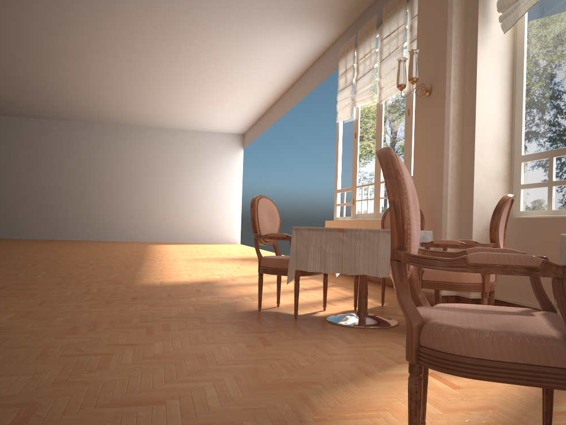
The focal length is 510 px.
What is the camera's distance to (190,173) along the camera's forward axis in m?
18.0

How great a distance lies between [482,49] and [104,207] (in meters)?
15.3

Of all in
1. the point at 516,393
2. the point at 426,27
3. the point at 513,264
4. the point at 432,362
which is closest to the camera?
the point at 513,264

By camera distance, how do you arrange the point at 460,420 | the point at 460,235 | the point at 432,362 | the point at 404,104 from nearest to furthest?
the point at 432,362, the point at 460,420, the point at 460,235, the point at 404,104

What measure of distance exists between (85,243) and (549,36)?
13696 millimetres

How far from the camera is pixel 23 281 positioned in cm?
538

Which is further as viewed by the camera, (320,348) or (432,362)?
(320,348)

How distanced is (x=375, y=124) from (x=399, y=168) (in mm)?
5718

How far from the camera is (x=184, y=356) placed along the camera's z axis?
2.55m

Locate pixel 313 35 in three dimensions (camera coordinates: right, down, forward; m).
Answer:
(0.53, -3.06, 8.79)

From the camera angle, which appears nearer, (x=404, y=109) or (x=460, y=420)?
(x=460, y=420)

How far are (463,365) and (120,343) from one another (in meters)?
2.08

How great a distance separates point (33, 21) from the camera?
8.60m

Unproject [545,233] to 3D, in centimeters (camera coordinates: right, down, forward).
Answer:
(189, 15, 363)

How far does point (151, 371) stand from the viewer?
90.1 inches

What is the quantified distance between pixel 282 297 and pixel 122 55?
737 cm

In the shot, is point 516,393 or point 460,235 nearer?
point 516,393

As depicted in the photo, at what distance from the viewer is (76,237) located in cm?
1706

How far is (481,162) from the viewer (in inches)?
164

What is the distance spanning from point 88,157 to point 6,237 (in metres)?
3.70

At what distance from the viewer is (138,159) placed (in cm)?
1758

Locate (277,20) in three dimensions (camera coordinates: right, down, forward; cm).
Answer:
(-9, -310, 823)

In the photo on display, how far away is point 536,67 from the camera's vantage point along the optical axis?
401cm
